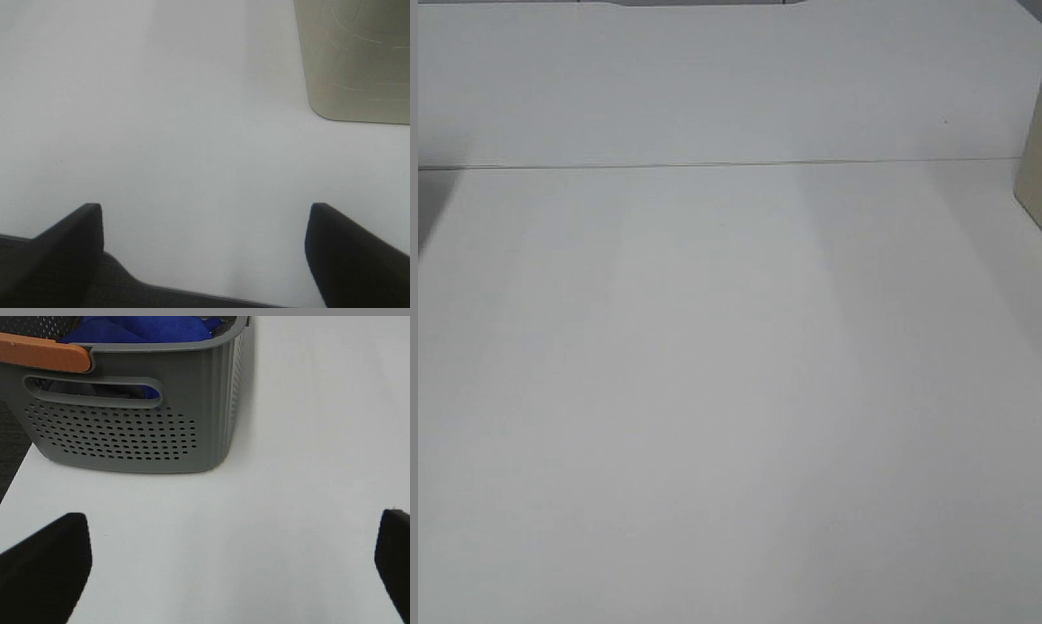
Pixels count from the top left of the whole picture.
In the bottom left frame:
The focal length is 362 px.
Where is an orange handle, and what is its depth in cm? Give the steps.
Pixel: (44, 353)
Edges: (43, 369), (46, 338)
Span in pixels = √((46 − 43)² + (369 − 338)²) = 31 px
True span ≈ 2.5 cm
Distance from the camera = focal length × true span / span in pixels = 362 × 2.5 / 31 = 29.2 cm
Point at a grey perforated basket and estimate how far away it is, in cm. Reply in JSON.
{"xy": [140, 428], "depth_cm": 36.3}
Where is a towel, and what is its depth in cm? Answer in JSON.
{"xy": [136, 317], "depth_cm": 47.1}
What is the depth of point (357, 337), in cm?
62.8
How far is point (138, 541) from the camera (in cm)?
37.9
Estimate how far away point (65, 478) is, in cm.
42.6
